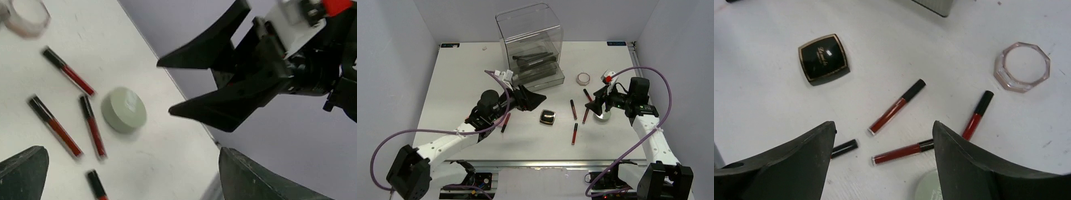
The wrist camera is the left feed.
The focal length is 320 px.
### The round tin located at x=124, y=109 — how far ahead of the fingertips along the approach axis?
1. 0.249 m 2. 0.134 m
1

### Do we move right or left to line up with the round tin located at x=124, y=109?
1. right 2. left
2

